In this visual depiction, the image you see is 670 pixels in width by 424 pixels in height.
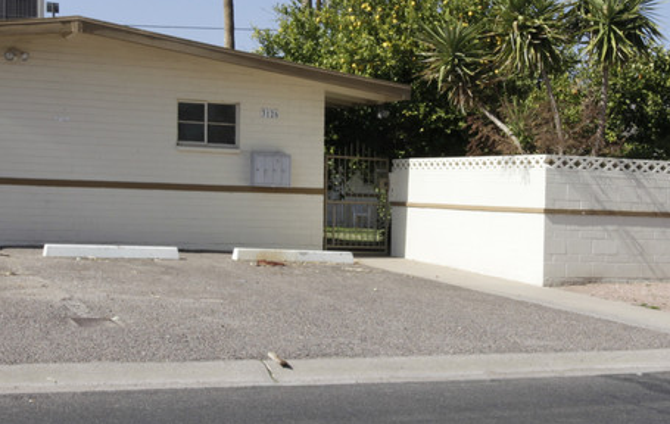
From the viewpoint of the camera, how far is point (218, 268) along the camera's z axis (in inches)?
605

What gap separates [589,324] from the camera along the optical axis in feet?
38.5

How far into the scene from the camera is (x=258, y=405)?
24.6 ft

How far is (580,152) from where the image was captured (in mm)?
18575

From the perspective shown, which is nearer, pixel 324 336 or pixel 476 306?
pixel 324 336

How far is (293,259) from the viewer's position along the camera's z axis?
55.8ft

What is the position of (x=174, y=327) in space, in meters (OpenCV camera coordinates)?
(-1.52, 1.08, 10.28)

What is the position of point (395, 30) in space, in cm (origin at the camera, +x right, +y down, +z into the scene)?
(123, -371, 2169)

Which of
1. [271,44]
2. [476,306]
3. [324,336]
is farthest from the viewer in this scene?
[271,44]

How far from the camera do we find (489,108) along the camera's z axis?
1990 cm

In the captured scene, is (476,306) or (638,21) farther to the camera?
(638,21)

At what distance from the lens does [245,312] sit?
11375mm

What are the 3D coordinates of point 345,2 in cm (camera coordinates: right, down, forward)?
(23, -460, 2328)

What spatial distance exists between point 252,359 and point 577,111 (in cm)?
1215

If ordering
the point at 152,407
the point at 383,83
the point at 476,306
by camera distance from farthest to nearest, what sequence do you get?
the point at 383,83, the point at 476,306, the point at 152,407

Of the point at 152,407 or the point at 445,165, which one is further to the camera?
the point at 445,165

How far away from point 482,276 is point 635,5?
477cm

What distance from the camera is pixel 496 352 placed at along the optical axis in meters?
10.0

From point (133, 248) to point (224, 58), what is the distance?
359cm

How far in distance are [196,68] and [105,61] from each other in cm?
155

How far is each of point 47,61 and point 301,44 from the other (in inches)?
282

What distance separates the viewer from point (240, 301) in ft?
40.2

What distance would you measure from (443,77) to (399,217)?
2.92m
